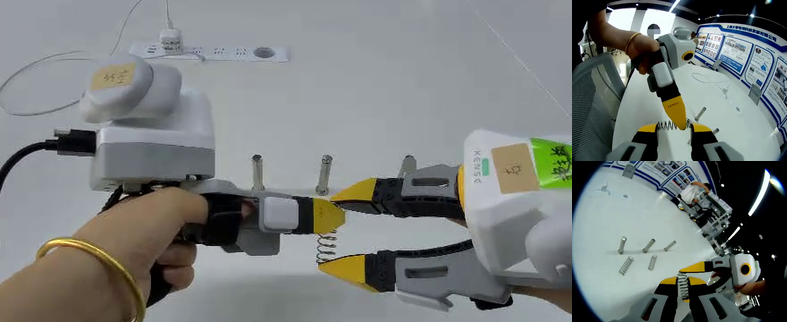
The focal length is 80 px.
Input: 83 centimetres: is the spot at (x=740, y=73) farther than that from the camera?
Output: yep
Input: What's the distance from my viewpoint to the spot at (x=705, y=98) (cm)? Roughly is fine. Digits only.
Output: 39
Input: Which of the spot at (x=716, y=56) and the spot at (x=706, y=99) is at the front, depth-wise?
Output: spot at (x=706, y=99)
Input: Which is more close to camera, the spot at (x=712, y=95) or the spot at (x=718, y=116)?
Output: spot at (x=718, y=116)
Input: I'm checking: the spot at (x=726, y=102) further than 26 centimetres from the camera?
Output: yep
